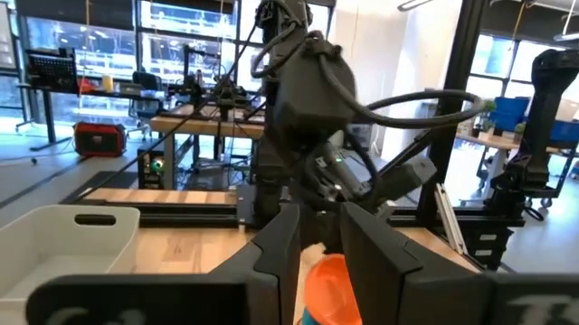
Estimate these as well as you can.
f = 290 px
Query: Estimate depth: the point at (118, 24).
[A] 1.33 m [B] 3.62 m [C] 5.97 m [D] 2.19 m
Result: B
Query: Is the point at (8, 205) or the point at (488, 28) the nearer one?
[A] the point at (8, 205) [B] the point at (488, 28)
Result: A
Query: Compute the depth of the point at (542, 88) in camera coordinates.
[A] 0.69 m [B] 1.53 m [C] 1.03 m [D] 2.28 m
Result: A
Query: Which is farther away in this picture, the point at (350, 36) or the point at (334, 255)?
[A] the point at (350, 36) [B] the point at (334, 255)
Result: A
